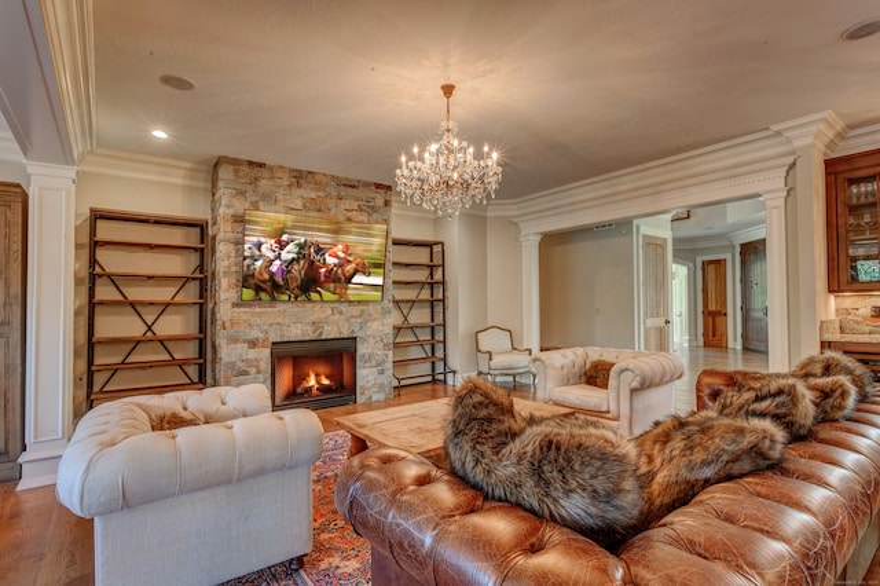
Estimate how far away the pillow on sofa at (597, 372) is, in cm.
414.8
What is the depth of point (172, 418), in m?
2.12
